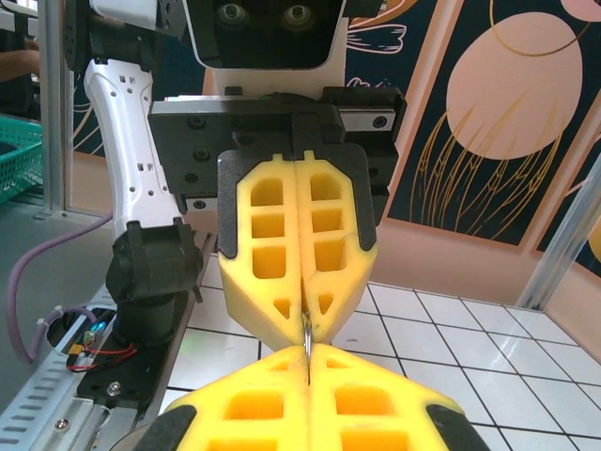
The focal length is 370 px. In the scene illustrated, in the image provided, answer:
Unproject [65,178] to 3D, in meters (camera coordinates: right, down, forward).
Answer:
(-0.422, -0.092, 0.661)

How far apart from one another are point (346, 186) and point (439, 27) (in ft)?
2.063

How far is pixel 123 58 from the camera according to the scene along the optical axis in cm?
40.8

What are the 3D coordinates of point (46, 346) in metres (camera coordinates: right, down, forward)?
(-0.279, 0.128, 0.403)

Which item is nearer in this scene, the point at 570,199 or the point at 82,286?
the point at 82,286

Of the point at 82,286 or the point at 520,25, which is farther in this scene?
the point at 520,25

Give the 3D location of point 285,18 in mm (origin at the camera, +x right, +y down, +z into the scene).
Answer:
(-5, -63, 110)

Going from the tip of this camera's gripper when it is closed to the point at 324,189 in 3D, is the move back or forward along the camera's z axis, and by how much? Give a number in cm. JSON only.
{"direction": "forward", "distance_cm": 4.0}

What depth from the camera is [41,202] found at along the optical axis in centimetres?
69.0

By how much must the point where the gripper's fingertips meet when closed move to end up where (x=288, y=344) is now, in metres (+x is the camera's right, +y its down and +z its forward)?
(-0.005, -0.001, 0.015)

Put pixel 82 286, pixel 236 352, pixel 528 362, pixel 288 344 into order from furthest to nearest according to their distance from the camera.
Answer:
1. pixel 528 362
2. pixel 82 286
3. pixel 236 352
4. pixel 288 344

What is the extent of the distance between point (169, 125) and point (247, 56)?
0.038 meters

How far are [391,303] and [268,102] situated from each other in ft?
1.900

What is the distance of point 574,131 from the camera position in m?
0.704

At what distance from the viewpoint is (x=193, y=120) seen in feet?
0.453

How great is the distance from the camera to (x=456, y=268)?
803mm

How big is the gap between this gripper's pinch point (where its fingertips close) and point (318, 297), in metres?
0.024

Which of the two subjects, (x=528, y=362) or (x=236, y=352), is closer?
(x=236, y=352)

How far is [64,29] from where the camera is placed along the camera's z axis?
40.9 centimetres

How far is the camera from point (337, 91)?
0.155 m

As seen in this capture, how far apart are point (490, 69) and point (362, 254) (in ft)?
2.250

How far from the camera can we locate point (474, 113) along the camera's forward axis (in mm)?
681

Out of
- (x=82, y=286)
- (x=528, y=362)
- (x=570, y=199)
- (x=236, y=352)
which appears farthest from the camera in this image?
(x=570, y=199)

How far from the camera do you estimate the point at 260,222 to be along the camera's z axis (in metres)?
0.122

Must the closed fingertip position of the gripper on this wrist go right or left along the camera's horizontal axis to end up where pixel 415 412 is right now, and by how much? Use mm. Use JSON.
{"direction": "right", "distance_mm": 17}

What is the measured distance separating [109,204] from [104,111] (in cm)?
35.4

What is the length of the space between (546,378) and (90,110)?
86.5 cm
